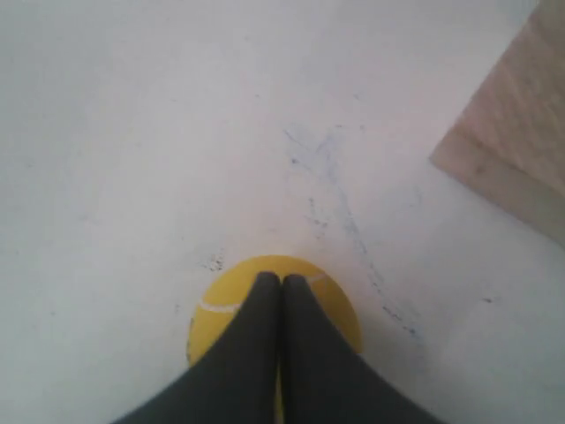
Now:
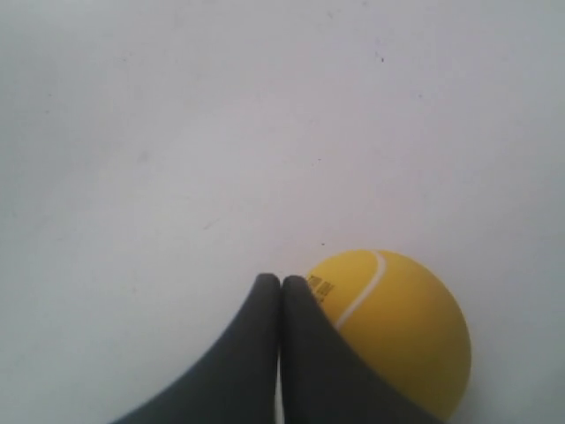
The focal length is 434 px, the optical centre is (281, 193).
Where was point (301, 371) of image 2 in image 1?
on the gripper
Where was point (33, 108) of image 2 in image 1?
out of view
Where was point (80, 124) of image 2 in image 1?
out of view
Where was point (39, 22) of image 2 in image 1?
out of view
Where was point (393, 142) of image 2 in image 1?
out of view
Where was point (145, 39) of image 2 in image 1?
out of view
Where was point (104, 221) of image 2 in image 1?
out of view
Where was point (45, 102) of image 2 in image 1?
out of view
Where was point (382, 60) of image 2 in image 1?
out of view
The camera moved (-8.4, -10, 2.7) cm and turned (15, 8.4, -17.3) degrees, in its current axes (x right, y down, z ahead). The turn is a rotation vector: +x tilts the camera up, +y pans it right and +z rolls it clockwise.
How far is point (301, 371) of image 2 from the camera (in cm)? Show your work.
Match in image 1: it moves with the camera, so can't triangulate
Depth ≈ 7.4 cm
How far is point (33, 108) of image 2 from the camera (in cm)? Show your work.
Match in image 1: out of view, so can't triangulate
Depth ≈ 20.6 cm
